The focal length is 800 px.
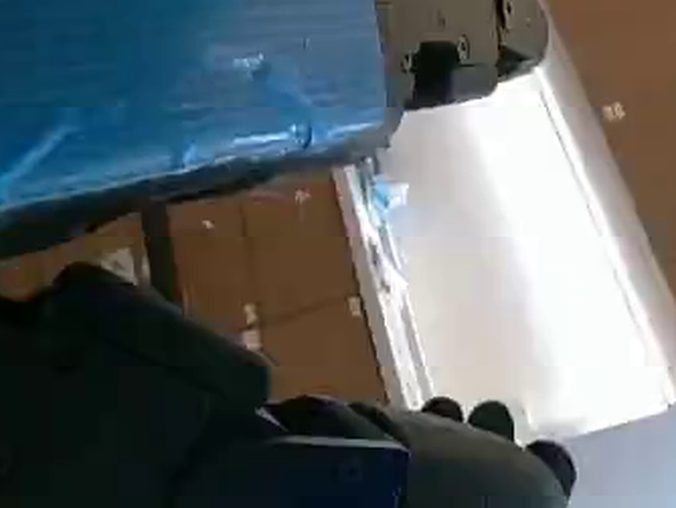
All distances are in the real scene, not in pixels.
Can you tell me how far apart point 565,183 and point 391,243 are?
562 millimetres

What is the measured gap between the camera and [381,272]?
7.005 ft

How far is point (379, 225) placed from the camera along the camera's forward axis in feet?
7.82

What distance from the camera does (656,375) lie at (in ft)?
6.33

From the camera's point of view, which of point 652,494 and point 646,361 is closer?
point 652,494

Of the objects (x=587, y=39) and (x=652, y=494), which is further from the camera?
(x=587, y=39)

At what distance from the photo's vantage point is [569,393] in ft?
6.76

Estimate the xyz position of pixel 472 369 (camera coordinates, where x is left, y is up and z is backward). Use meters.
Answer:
(-0.376, -0.322, -2.172)

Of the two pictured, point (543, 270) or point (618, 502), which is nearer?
point (618, 502)

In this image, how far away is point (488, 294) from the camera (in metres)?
2.28

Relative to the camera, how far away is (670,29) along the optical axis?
218.3 cm

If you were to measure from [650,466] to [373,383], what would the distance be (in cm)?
94.1

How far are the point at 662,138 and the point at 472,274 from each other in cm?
64.9

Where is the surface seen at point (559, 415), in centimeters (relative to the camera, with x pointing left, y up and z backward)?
(-58.7, -42.9, -203.8)

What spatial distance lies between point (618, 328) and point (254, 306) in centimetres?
98.3

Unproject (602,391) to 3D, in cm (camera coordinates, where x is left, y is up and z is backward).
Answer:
(-70.2, -36.5, -203.8)

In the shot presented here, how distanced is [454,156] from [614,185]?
0.62 metres

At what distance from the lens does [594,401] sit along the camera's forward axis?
6.665 ft

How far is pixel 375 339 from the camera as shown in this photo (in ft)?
6.33

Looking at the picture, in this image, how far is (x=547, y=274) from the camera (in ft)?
7.40

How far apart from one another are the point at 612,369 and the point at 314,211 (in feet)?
2.97
